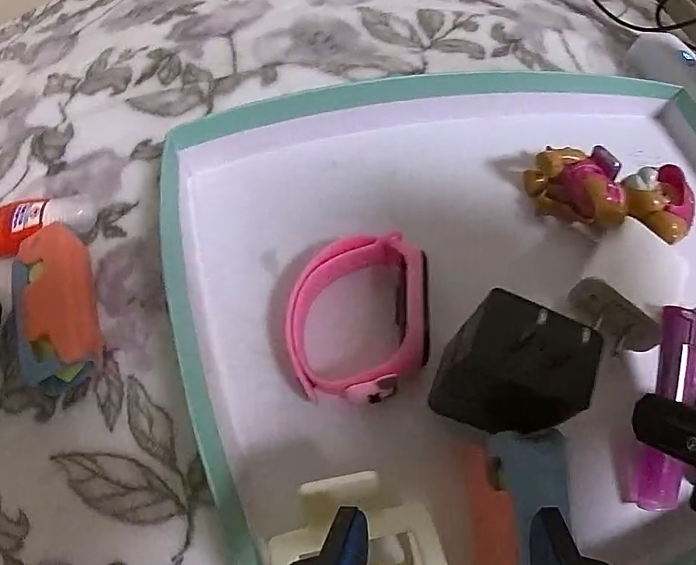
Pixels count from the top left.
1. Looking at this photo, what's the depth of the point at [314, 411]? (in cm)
16 centimeters
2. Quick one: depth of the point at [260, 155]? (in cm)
22 centimeters
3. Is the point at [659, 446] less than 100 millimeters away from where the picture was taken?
no
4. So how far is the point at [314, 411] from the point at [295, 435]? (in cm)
1 centimeter
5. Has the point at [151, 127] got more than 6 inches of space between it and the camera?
yes
